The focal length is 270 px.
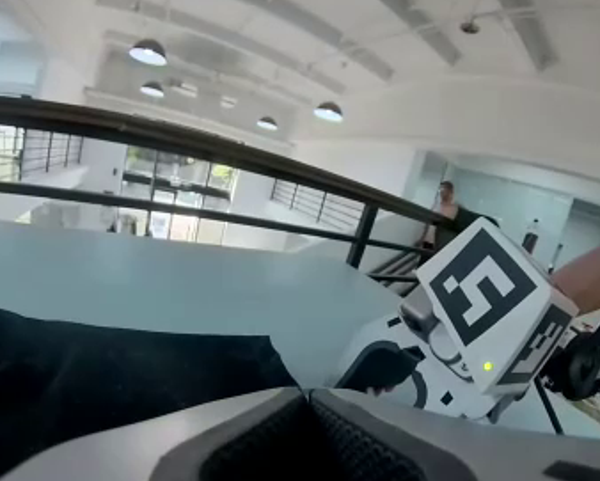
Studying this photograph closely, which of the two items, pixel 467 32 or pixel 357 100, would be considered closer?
pixel 467 32

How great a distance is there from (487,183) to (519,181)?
66.7cm

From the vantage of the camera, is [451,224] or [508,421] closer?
[508,421]

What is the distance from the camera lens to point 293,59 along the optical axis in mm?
5486

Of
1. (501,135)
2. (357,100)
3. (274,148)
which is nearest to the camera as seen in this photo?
(501,135)

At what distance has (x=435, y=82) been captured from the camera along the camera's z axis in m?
4.466

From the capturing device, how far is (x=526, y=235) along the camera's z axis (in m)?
2.963

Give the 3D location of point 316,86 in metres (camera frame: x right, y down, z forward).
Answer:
(0.413, -3.916, 6.325)

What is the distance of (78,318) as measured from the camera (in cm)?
25.7

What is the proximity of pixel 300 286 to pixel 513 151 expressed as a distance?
4496mm

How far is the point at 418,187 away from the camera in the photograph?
526.3 centimetres

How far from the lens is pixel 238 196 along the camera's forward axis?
8362mm

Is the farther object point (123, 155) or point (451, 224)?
point (123, 155)

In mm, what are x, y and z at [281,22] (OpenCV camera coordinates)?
(-349, -3976, 4170)

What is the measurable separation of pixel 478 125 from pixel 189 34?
600.2 cm

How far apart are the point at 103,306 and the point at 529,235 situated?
422.3cm

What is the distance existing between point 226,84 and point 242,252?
7.526 metres

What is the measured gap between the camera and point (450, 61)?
12.613 feet

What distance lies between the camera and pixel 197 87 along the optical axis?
6.396m

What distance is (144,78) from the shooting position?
585.3cm

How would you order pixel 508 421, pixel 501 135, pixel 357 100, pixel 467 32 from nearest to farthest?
pixel 508 421, pixel 467 32, pixel 501 135, pixel 357 100

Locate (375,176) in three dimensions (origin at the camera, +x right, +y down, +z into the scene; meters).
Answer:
(1.579, -1.357, 5.482)

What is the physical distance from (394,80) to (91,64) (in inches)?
282.49
